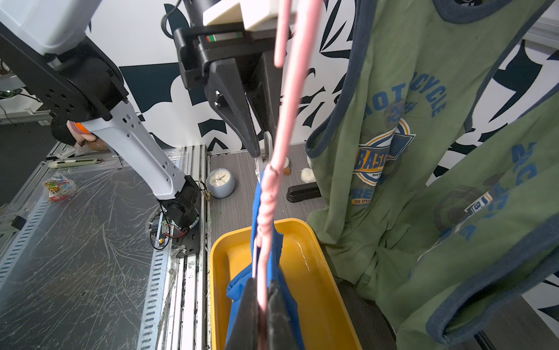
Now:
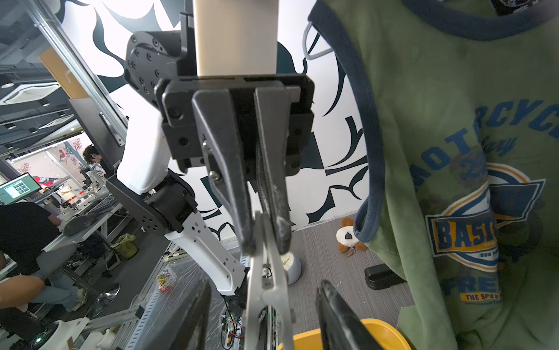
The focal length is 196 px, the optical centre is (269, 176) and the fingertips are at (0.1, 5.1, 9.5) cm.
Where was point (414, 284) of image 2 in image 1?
[336, 188]
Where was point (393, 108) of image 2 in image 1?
[375, 47]
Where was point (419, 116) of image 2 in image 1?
[386, 62]
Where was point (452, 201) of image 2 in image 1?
[375, 136]
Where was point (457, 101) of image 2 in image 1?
[411, 60]
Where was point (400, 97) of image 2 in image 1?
[382, 40]
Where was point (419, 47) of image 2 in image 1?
[412, 1]
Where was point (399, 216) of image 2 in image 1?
[346, 139]
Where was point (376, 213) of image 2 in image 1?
[330, 135]
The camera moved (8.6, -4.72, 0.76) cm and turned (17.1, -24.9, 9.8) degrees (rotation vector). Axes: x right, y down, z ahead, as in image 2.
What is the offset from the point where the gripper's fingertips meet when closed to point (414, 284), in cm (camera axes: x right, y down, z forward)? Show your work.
Match in image 1: (336, 188)
Lens distortion: small
Without the rotation = (336, 188) rotated by (-17.1, 24.9, -9.8) degrees = (475, 239)
Parallax in x = 475 - 414 = 61 px
Pixels from centre = 475 - 269 = 206 px
Depth = (focal length * move right - pixels from centre * move ahead) / parallax = (196 * 8.6 - 206 * 0.76) / 61 = (1685.6 - 156.56) / 61 = 1529.04 / 61 = 25.1 cm
Right of the camera: about 18.7 cm
Down from the camera: about 12.9 cm
From the fingertips = (right, down, depth) - fingertips = (18.7, 12.9, 25.1) - (0.1, 5.1, 9.5) = (18.6, 7.8, 15.6) cm
Between the fingers? no
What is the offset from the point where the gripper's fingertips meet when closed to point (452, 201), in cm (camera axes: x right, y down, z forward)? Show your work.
Match in image 1: (375, 136)
Lens distortion: small
Without the rotation = (375, 136) rotated by (-17.1, 24.9, -9.8) degrees = (514, 158)
Parallax in x = 514 - 452 = 62 px
Pixels from centre = 514 - 269 = 245 px
Depth = (focal length * move right - pixels from centre * move ahead) / parallax = (196 * 8.6 - 245 * 0.76) / 62 = (1685.6 - 186.2) / 62 = 1499.4 / 62 = 24.2 cm
Right of the camera: about 22.8 cm
Down from the camera: about 2.9 cm
From the fingertips = (right, down, depth) - fingertips = (22.8, 2.9, 24.2) - (0.1, 5.1, 9.5) = (22.7, -2.2, 14.7) cm
Between the fingers? no
